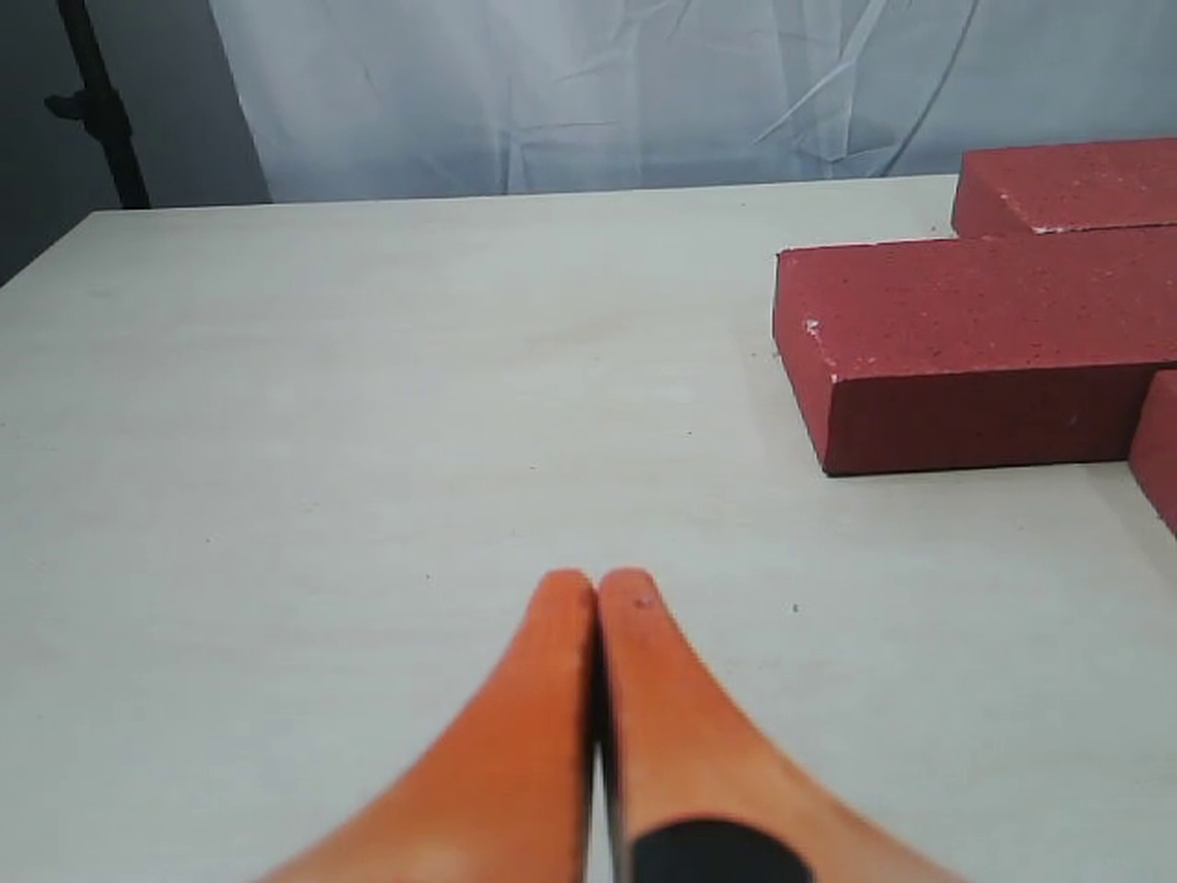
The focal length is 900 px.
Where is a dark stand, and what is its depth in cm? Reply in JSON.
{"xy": [100, 100], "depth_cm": 71.0}
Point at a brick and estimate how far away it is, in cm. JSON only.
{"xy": [994, 350], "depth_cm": 36.8}
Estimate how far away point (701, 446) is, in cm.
41.1
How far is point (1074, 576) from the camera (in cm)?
33.4
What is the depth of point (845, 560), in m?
0.348
